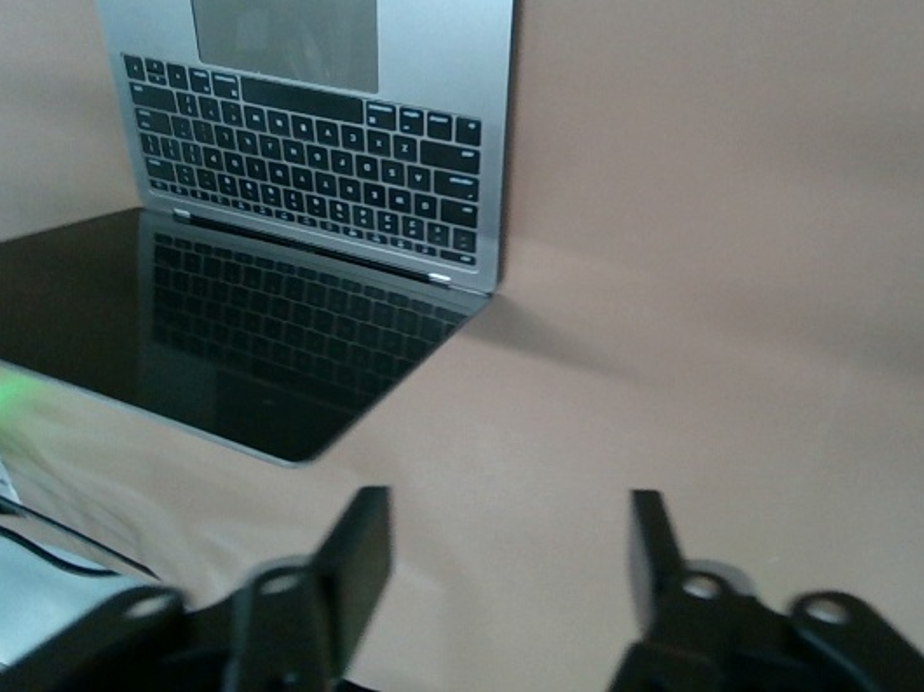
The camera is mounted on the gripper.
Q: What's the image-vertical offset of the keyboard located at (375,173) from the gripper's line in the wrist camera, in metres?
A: Moving 0.094 meters up aligns it.
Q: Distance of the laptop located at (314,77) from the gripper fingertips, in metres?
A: approx 0.353 meters
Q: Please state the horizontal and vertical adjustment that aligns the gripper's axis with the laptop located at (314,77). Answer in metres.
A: Move the gripper 0.141 meters left and 0.155 meters up.
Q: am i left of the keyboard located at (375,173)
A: No
